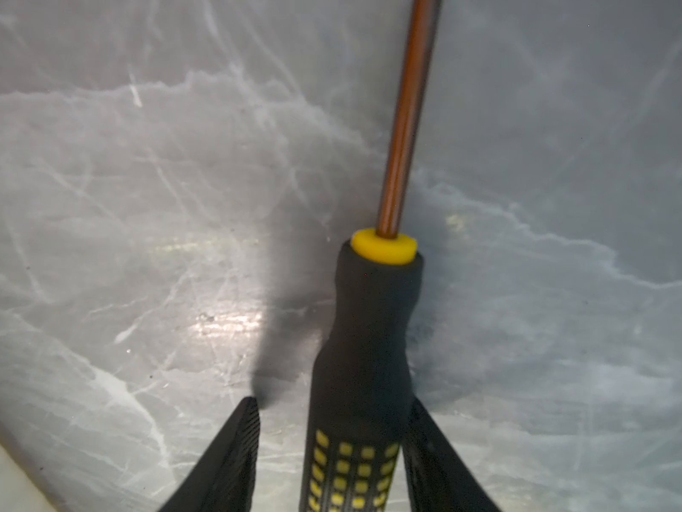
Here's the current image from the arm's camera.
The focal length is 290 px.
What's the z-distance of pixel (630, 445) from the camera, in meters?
0.10
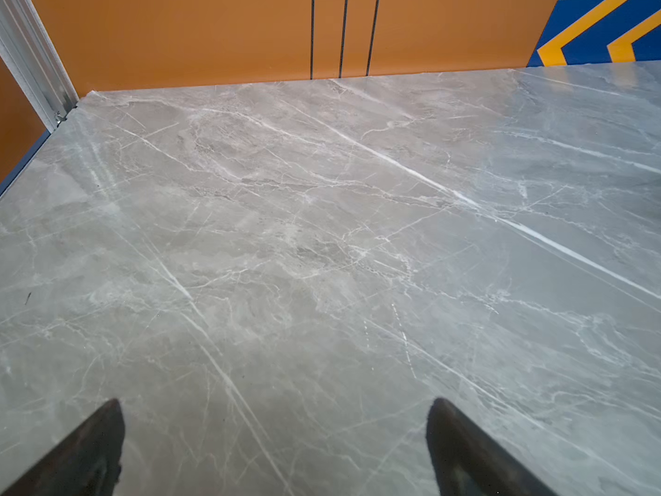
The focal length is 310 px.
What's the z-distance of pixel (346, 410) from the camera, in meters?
0.16
